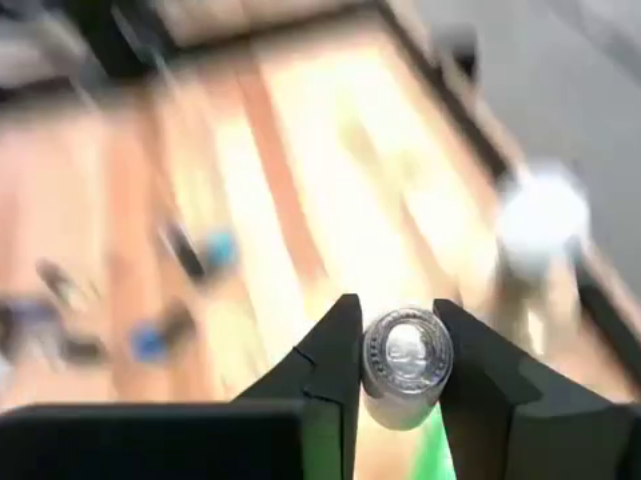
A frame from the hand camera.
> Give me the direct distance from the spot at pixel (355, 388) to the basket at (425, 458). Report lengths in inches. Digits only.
10.0
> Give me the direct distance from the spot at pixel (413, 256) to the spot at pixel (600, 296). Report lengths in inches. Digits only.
6.4
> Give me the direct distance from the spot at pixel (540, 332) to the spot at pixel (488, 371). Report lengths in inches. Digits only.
12.1
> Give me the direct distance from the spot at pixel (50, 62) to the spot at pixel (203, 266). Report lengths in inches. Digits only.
15.6
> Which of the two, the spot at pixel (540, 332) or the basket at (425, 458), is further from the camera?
spot at pixel (540, 332)
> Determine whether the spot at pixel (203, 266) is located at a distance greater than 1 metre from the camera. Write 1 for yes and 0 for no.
0
